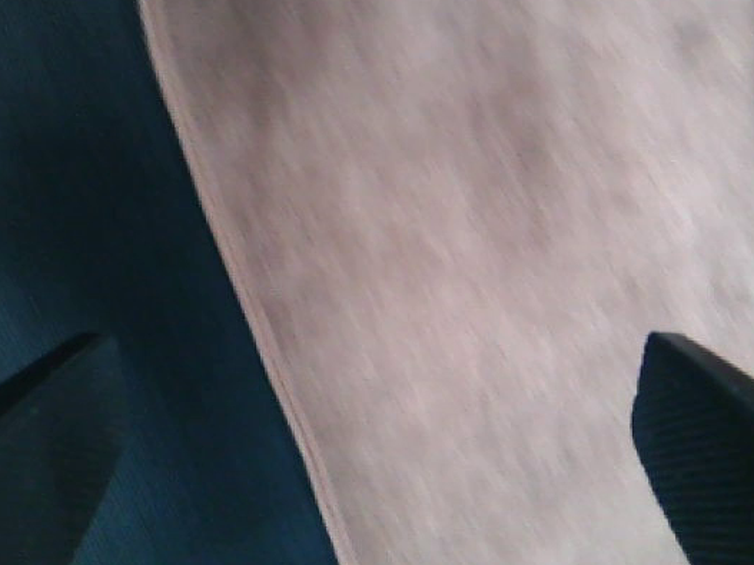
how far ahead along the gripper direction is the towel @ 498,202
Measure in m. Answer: 0.07
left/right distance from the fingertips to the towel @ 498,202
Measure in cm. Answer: 3 right
